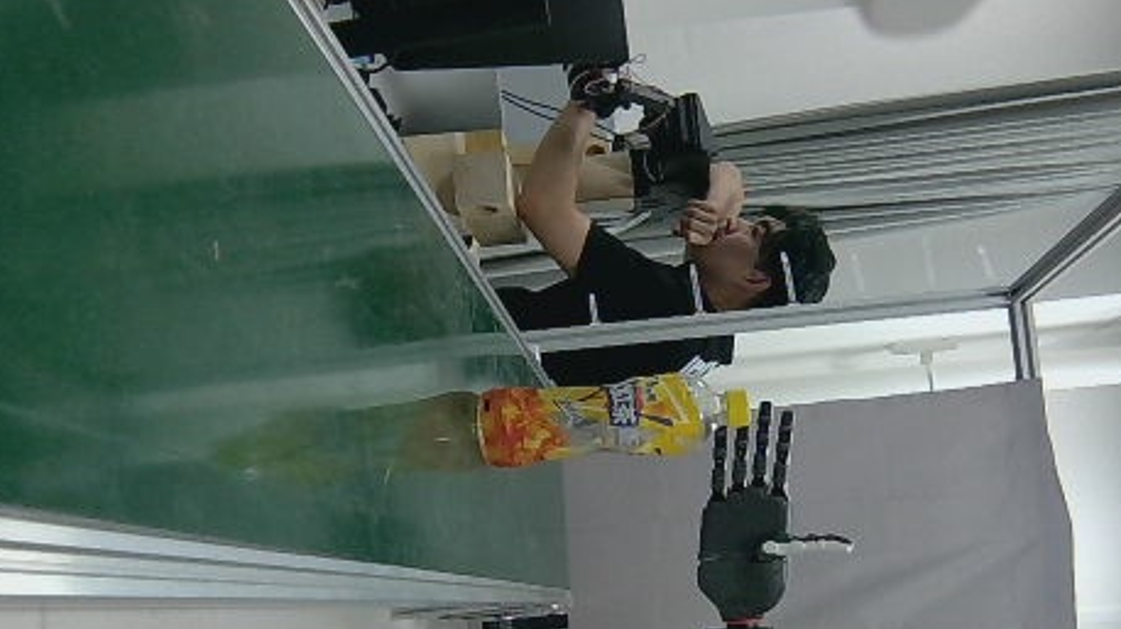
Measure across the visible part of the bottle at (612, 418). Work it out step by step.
Physical size ≈ 5.7 cm
Opposite edges: (610, 386), (615, 449)
Size in pixels = √((615 − 610)² + (449 − 386)²) = 63 px
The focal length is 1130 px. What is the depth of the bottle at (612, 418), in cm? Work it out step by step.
Distance from the camera = focal length × physical size ÷ size in pixels = 1130 × 5.7 ÷ 63 = 102.2 cm
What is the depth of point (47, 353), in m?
0.28
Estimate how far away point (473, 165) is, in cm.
202.7
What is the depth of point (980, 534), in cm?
174.2
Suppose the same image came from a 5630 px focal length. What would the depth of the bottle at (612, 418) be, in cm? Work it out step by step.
Distance from the camera = focal length × physical size ÷ size in pixels = 5630 × 5.7 ÷ 63 = 509.4 cm
